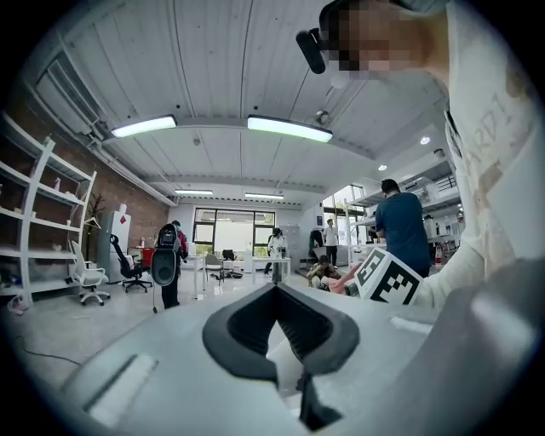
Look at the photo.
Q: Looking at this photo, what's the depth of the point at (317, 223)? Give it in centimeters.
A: Close to 574.6 cm.
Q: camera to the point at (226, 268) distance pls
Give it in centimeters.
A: It's about 450.5 cm away.
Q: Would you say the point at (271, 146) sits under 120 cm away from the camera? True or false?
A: False
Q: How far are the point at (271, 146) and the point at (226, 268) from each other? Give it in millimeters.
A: Around 4293 mm.
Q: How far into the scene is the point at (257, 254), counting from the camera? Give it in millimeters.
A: It's roughly 5195 mm from the lens.
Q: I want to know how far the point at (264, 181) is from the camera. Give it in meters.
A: It's about 3.679 m away.
